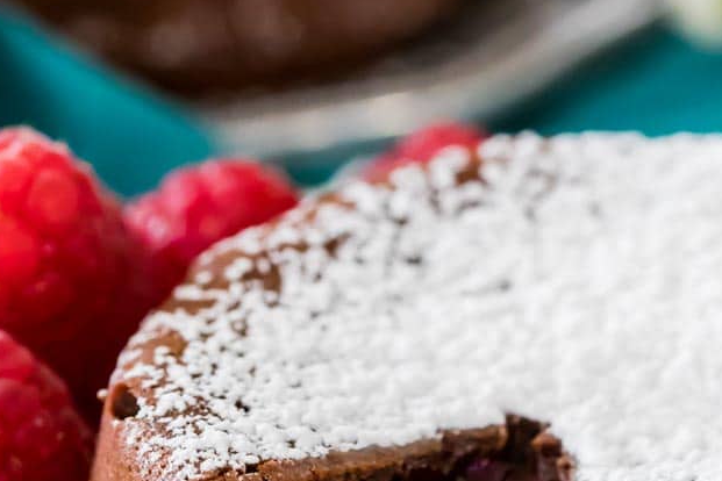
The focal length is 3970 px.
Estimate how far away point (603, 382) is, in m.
0.273
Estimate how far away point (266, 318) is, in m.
0.278
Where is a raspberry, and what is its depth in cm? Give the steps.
Position in the image: (205, 212)
Edge pixels: (143, 243), (280, 173)
Span in pixels = √((280 − 143)² + (243 − 173)²) = 154 px
True span ≈ 1.1 cm
Depth = focal length × true span / span in pixels = 3970 × 1.1 / 154 = 28.4 cm
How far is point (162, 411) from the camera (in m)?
0.267
